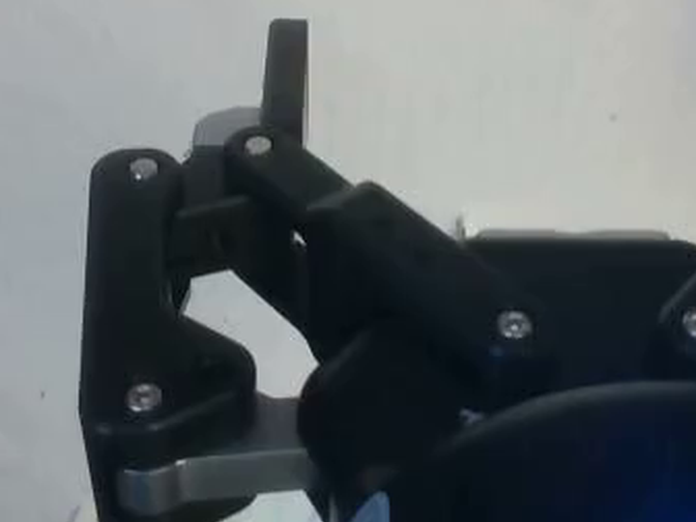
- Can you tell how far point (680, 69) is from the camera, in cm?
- Approximately 64.9 cm
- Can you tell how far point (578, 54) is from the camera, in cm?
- Approximately 64.3 cm
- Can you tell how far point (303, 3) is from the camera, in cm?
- Approximately 62.3 cm
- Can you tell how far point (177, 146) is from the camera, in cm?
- Approximately 67.7 cm
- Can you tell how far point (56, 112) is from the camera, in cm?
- Approximately 66.3 cm
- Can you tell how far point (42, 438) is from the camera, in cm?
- Approximately 82.4 cm
